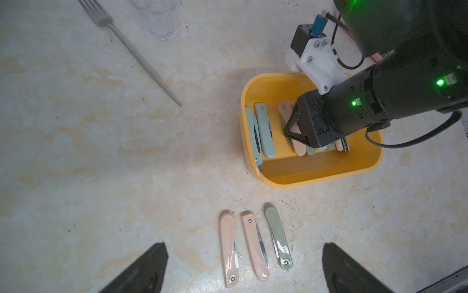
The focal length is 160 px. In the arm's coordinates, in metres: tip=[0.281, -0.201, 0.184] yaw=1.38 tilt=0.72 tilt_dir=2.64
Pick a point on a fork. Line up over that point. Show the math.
Fork: at (100, 16)
Where the gripper would land: (208, 209)
Offset right in the picture ≈ -0.184 m
Offset up in the picture ≈ 0.285 m
Picture right, in the arm's axes = (cos(yaw), sin(yaw)) = (cos(1.38), sin(1.38)) = (0.190, 0.982)
Picture up, in the arm's axes = (-sin(yaw), cos(yaw)) = (-0.982, 0.190)
Move = offset right × picture right + offset up × picture up = -0.184 × (0.190, 0.982) + 0.285 × (-0.982, 0.190) = (-0.315, -0.127) m
New position = tip + move = (0.281, -0.201) + (-0.315, -0.127) = (-0.034, -0.328) m
Distance to move = √((-0.315)² + (-0.127)²) = 0.340 m
Lined up before the move (within 0.02 m)? 0.340 ≥ 0.02, so no
